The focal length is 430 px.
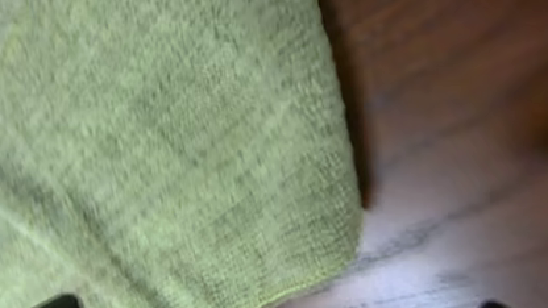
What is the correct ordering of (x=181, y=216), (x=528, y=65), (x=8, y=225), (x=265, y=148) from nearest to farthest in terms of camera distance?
1. (x=528, y=65)
2. (x=265, y=148)
3. (x=181, y=216)
4. (x=8, y=225)

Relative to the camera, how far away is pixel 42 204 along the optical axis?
0.209 meters

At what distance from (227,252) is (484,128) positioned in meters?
0.104

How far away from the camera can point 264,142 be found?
0.142 meters

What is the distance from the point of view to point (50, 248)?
8.62 inches

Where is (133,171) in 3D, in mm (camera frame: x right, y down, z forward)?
(-57, 7, 175)

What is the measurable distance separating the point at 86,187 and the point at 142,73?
0.068 meters

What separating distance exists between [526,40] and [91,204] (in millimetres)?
177

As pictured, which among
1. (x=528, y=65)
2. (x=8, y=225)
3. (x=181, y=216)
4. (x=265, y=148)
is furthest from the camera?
(x=8, y=225)

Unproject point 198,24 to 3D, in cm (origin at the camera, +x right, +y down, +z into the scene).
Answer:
(-2.5, -4.2, 14.1)

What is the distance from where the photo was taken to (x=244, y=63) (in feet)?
0.451

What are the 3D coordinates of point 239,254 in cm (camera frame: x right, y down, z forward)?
(-1.4, 4.0, 16.7)

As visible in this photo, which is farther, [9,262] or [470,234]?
[9,262]

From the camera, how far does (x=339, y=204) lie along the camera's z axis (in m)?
0.135

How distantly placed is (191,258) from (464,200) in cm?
11.0

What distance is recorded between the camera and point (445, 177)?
12.4 centimetres

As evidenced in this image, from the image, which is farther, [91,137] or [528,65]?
[91,137]

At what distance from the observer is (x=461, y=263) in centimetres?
13.0

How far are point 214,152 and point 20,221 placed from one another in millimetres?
136

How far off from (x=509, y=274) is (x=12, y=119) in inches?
8.33

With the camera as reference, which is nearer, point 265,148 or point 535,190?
point 535,190

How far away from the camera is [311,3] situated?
123 mm

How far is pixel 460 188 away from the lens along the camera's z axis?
0.123 m
